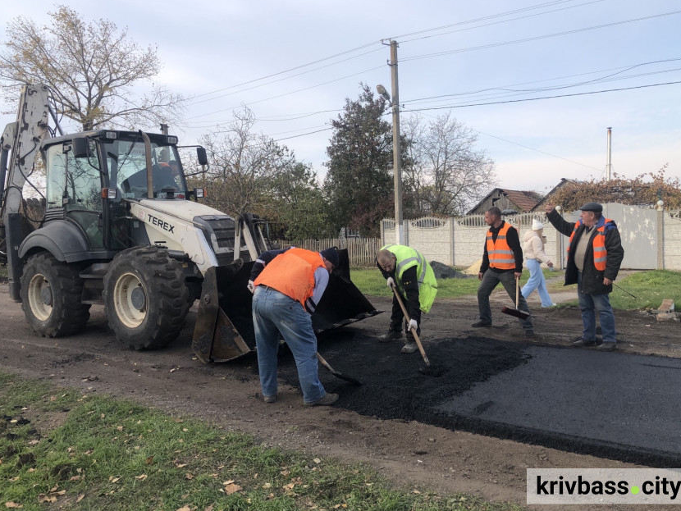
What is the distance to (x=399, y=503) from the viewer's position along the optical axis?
2.96m

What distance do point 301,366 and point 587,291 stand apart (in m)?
3.70

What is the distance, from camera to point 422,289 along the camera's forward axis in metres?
6.26

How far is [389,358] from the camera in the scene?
5974 millimetres

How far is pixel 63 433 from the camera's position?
4235 millimetres

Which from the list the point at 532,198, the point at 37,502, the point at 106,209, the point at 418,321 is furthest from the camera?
the point at 532,198

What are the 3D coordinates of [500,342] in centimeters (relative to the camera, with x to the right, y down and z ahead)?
(196, 106, 662)

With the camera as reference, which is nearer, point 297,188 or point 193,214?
point 193,214

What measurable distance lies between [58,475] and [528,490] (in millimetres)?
2945

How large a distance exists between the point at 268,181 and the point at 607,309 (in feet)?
52.6

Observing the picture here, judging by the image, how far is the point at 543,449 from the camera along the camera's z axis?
12.1 ft

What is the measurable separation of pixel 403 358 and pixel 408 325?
0.39 meters

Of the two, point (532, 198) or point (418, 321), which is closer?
point (418, 321)

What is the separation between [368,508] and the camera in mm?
2935

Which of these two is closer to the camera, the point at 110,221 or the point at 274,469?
the point at 274,469

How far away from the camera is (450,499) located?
9.90ft

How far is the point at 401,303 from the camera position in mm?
6125

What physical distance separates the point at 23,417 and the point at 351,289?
13.0 ft

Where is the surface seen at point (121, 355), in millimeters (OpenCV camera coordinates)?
(-2710, 1240, 6748)

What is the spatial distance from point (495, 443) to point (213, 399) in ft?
8.36

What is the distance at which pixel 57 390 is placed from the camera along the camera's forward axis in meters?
5.36

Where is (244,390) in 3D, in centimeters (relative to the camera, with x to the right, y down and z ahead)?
(-92, 130, 526)

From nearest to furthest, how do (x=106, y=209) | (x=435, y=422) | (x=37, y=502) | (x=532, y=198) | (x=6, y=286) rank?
(x=37, y=502) < (x=435, y=422) < (x=106, y=209) < (x=6, y=286) < (x=532, y=198)
